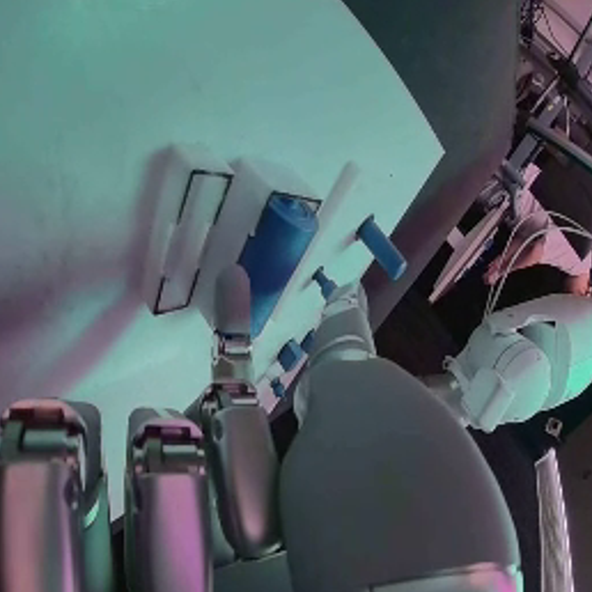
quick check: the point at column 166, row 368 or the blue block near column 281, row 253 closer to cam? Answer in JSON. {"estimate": "blue block near column 281, row 253"}
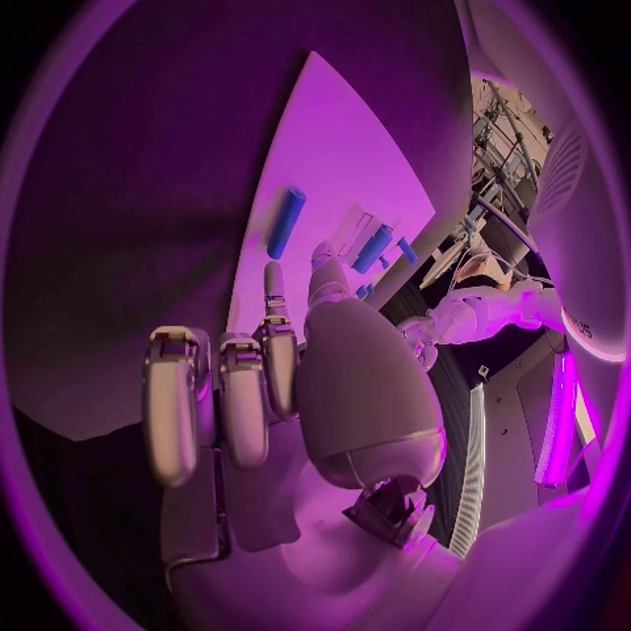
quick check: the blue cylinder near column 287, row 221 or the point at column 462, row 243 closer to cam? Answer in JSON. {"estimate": "blue cylinder near column 287, row 221"}
